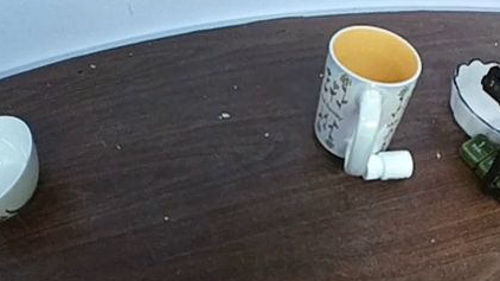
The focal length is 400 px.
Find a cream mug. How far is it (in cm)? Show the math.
Pixel: (373, 68)
Edge pixels: (335, 154), (386, 30)
Apparent span = √((386 − 335)² + (154 − 30)²) = 134 px
Physical span ≈ 13.9 cm
Depth = focal length × physical span ÷ apparent span = 400 × 13.9 ÷ 134 = 41.5 cm
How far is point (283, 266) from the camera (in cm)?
36.1
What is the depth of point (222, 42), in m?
0.519
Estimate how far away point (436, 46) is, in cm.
56.6
